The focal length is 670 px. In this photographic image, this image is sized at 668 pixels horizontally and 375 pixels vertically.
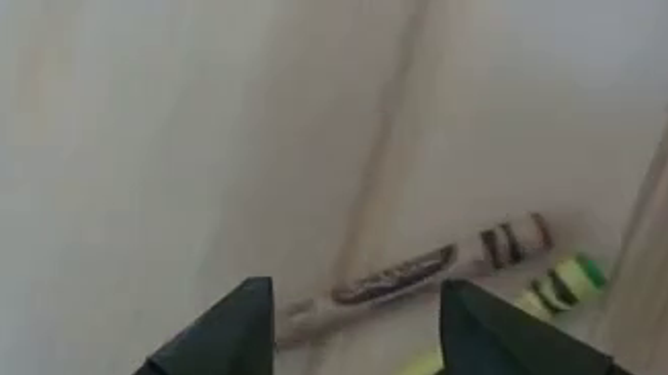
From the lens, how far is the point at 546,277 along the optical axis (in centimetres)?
14.2

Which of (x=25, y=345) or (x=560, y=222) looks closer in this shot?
(x=560, y=222)

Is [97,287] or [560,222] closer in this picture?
[560,222]

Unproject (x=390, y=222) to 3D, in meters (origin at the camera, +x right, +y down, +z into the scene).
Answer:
(0.012, 0.008, 0.147)

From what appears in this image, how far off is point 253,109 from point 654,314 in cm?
9.6

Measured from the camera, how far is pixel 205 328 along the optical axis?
8.4 cm

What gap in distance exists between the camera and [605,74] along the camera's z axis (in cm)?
13.7

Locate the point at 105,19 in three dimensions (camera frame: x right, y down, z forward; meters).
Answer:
(-0.054, -0.040, 0.154)

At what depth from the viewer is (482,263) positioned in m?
0.14

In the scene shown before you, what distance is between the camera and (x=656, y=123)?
13.6 centimetres

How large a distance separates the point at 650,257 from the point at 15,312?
5.94 inches

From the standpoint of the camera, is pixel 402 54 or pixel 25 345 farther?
pixel 25 345

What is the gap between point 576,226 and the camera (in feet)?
0.46

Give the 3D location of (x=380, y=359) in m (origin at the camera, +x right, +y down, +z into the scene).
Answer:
(0.010, 0.039, 0.151)

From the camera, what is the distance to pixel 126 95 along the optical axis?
0.508ft

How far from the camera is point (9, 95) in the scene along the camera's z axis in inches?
6.30

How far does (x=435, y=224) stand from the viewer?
0.15 m

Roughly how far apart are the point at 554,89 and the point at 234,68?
0.07m

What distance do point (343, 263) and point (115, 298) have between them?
0.190 ft
